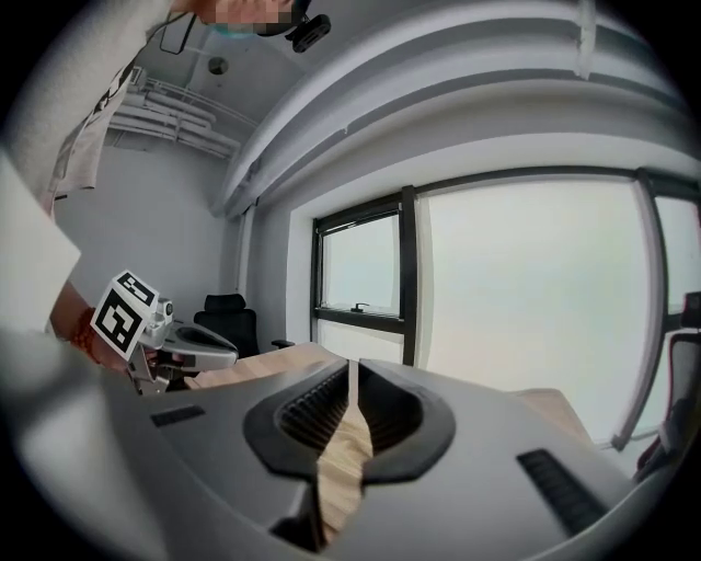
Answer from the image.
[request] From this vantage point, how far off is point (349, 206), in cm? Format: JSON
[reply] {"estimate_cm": 129.1}
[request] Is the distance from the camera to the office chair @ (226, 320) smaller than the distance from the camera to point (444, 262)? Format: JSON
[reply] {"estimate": false}
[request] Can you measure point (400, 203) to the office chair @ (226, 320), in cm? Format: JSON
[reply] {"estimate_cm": 160.3}
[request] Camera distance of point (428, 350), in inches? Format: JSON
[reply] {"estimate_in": 36.8}
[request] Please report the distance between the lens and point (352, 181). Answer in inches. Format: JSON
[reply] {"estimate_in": 37.5}
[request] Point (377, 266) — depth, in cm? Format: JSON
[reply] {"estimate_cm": 120.2}
